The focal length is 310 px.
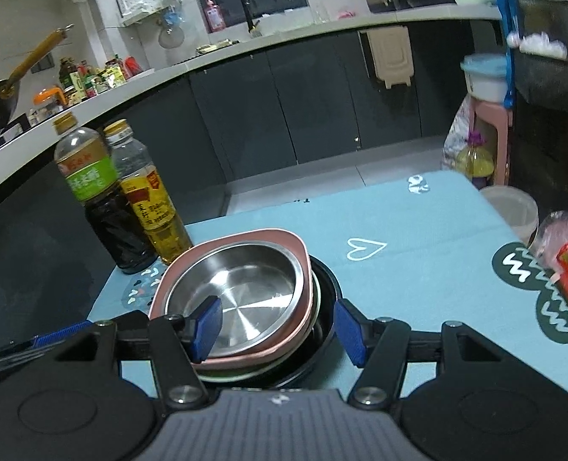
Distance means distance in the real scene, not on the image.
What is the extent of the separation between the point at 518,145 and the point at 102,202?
108.2cm

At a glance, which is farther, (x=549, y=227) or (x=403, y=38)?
(x=403, y=38)

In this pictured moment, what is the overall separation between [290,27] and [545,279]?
5.993 ft

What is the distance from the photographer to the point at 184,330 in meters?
0.100

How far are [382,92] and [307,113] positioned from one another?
370mm

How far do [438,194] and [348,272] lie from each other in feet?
0.608

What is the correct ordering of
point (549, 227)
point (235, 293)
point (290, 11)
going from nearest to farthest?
point (235, 293), point (549, 227), point (290, 11)

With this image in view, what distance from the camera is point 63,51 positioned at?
1032mm

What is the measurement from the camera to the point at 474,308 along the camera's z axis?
24.5cm

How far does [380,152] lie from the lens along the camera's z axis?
58.81 inches

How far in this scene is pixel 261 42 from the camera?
118.4 centimetres

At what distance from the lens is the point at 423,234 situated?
1.128 ft

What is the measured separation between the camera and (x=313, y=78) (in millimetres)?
1287

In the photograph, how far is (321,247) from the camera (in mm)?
374

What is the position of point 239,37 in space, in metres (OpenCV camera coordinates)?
(-0.254, -1.116, 1.572)

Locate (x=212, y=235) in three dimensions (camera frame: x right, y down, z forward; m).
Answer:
(-0.106, 0.008, 0.462)

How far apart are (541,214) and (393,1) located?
1.163 metres

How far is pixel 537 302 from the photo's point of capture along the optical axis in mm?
220

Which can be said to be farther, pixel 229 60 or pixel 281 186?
pixel 281 186

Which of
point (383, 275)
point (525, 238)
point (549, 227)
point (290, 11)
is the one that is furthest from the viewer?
point (290, 11)

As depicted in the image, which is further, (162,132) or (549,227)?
(162,132)

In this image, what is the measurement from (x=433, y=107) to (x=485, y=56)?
554 millimetres

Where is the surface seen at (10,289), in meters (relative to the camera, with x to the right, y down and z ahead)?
(-0.407, 0.090, 0.333)
